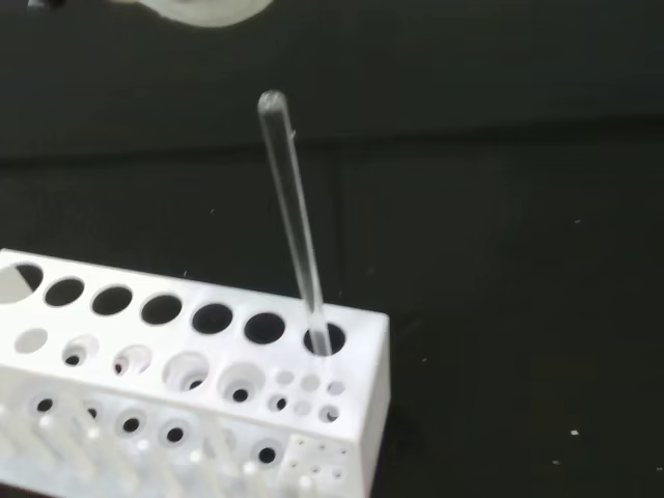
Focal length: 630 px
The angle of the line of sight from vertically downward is 42 degrees.
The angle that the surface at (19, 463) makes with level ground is 9 degrees.
